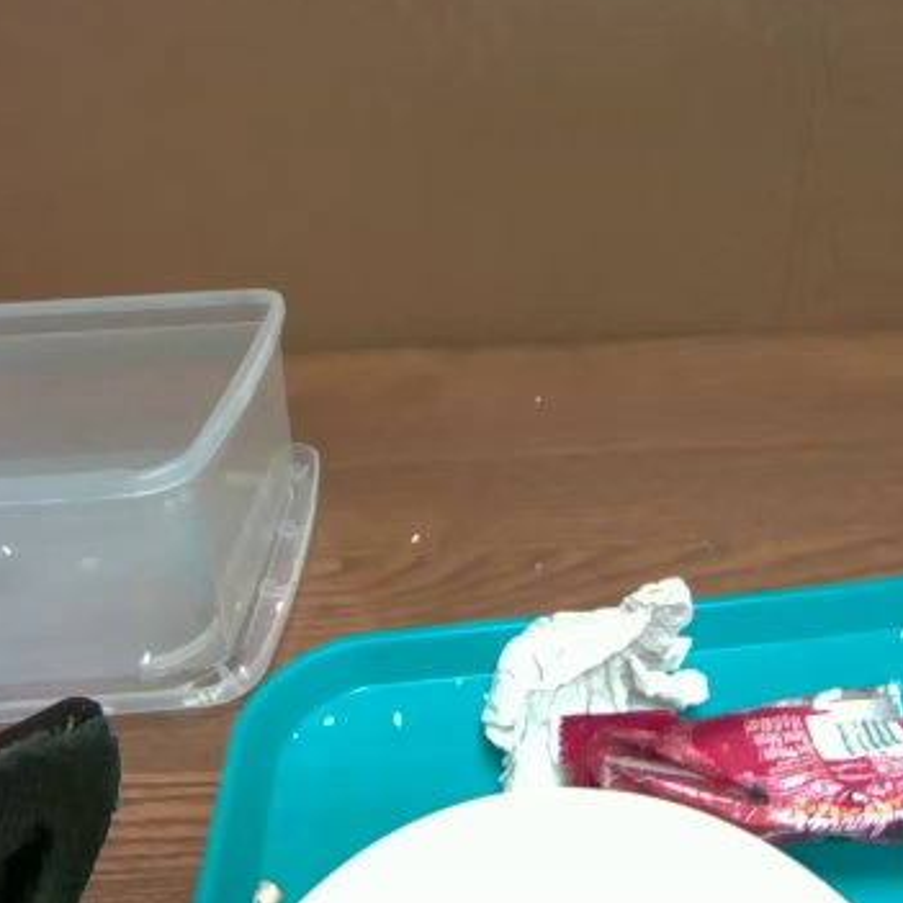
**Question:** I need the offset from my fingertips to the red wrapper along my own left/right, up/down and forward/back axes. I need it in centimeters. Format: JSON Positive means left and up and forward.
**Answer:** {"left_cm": -9.1, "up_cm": -14.2, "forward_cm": 12.9}

